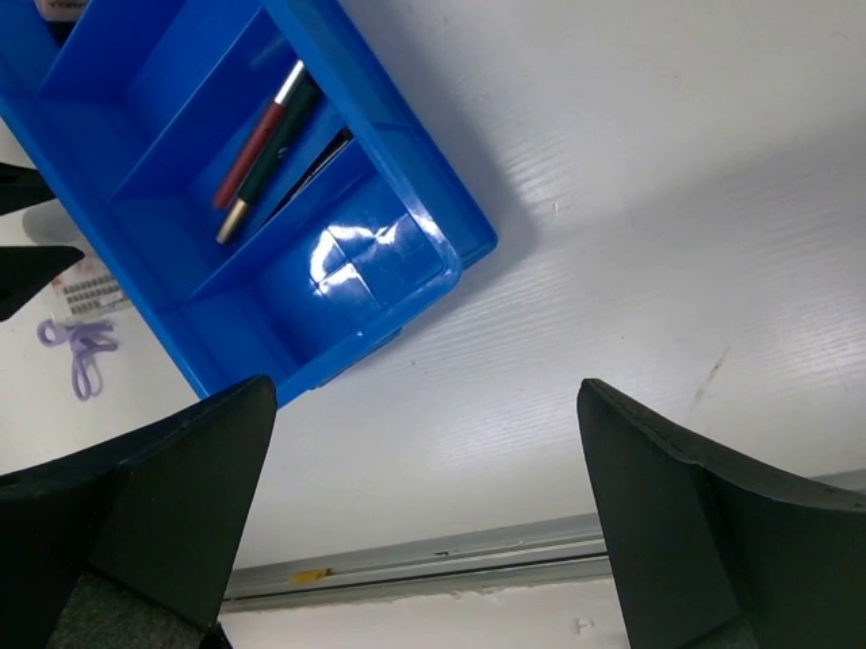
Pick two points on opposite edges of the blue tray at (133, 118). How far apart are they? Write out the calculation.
Real size ≈ 20.6 cm
Edge pixels: (91, 241), (369, 50)
Size in the image = sqrt((369 - 91)^2 + (241 - 50)^2) = 337 px
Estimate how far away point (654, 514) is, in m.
0.091
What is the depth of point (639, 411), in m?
0.112
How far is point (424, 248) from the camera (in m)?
0.335
